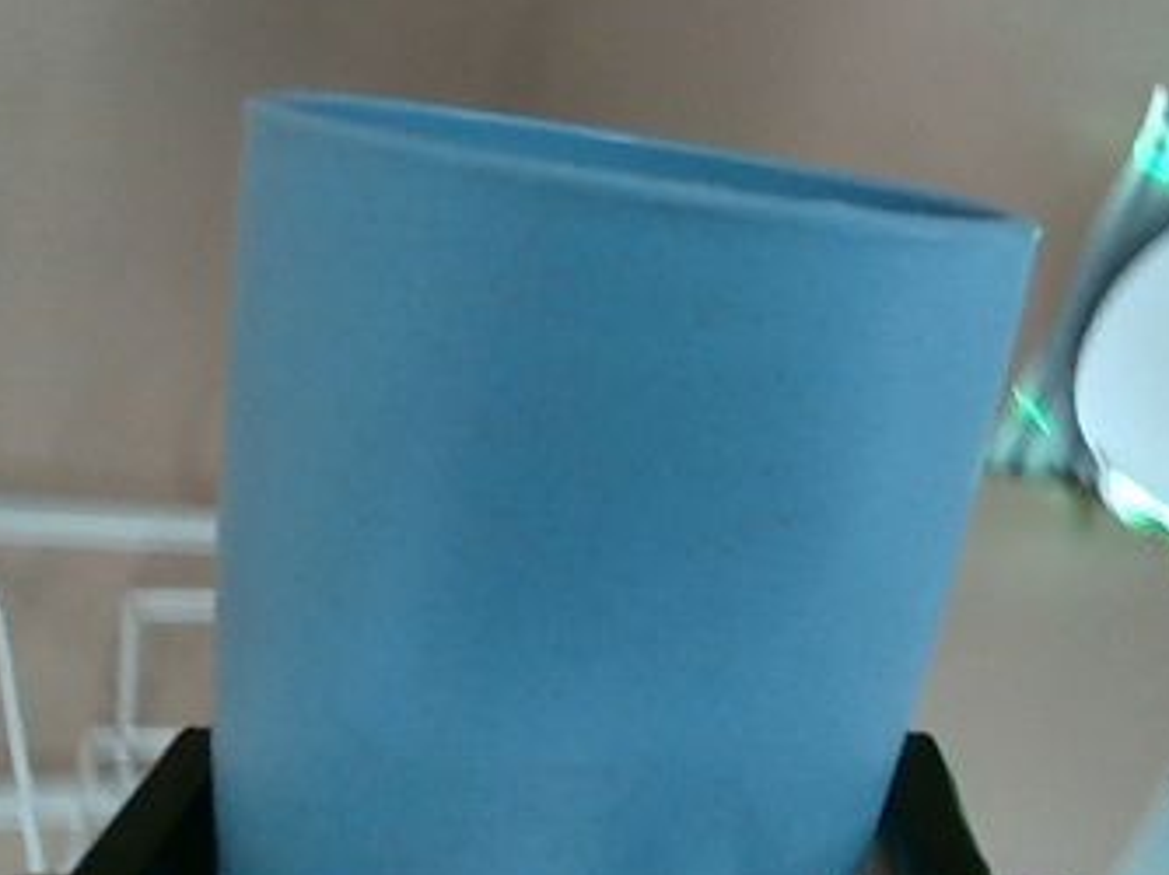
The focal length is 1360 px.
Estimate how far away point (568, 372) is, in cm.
9.8
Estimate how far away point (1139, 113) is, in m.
0.586
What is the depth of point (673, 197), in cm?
9.4
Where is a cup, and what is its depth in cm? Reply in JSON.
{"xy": [610, 418], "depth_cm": 9.9}
